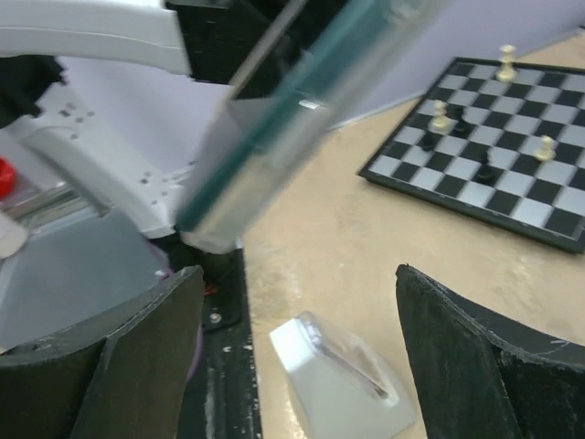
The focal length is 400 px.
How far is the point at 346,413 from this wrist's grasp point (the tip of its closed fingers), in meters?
0.244

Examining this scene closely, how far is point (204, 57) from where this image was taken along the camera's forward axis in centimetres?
27.2

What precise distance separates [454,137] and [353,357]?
39.0 centimetres

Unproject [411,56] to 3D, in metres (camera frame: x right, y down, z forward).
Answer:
(0.214, -0.293, 0.709)

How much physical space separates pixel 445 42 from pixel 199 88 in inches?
17.59

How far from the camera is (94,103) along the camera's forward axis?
2.291 ft

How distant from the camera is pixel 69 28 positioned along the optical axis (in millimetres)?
288

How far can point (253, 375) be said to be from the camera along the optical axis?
0.498 metres

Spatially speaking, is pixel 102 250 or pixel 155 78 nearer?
pixel 155 78

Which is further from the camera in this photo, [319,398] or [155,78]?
[155,78]

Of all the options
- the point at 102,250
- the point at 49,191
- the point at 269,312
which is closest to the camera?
the point at 269,312

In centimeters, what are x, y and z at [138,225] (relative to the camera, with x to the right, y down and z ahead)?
(-18.8, 0.7, 48.8)

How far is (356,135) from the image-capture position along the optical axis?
0.708 meters

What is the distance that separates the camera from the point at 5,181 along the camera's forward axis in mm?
1117

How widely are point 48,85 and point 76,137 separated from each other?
0.171 feet

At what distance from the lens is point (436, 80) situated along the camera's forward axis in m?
0.694

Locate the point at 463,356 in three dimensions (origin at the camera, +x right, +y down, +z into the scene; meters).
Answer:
(0.037, 0.030, 0.085)

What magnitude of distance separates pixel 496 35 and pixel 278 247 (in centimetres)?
55.0

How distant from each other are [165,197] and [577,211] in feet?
1.603

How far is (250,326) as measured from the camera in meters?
0.546

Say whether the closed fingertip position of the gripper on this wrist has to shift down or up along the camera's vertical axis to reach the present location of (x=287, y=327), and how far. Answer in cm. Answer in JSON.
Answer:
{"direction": "down", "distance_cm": 5.4}

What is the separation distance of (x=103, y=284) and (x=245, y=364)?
0.332 meters

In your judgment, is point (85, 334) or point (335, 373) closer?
point (85, 334)

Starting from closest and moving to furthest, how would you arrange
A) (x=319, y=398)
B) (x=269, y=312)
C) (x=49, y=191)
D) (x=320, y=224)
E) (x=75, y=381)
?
(x=75, y=381) < (x=319, y=398) < (x=269, y=312) < (x=320, y=224) < (x=49, y=191)

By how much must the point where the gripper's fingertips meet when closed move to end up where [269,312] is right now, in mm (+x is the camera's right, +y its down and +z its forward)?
(-33, 100, 402)

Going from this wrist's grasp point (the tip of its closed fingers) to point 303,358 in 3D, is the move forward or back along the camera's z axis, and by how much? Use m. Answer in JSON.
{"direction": "forward", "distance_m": 0.135}

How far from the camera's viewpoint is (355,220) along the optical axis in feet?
1.943
